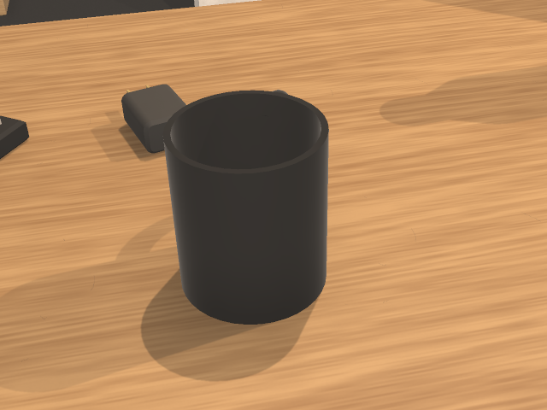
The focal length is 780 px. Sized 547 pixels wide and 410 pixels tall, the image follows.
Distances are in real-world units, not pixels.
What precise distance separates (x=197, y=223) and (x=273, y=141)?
63mm

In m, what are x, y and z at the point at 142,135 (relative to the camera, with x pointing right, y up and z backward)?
(-0.075, 0.040, -0.445)

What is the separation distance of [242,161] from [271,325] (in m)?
0.078

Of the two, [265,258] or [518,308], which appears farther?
[518,308]

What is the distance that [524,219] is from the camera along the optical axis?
0.389m

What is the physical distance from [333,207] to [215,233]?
108 millimetres

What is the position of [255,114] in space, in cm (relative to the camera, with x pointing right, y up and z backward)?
(-0.8, 4.0, -34.7)

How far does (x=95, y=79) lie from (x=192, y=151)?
0.216m

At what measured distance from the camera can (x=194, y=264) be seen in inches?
12.84

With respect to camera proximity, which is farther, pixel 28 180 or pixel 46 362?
pixel 28 180

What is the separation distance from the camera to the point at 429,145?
44.9 cm

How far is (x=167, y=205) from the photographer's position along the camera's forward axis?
1.336 ft

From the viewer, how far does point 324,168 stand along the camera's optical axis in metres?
0.313

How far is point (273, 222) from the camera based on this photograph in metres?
0.304

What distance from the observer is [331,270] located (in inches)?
14.22

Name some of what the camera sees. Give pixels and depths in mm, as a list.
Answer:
- mug (249,214): 300 mm

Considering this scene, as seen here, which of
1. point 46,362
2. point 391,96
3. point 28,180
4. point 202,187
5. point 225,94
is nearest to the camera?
point 202,187

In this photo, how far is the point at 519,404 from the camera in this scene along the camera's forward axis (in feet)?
0.967
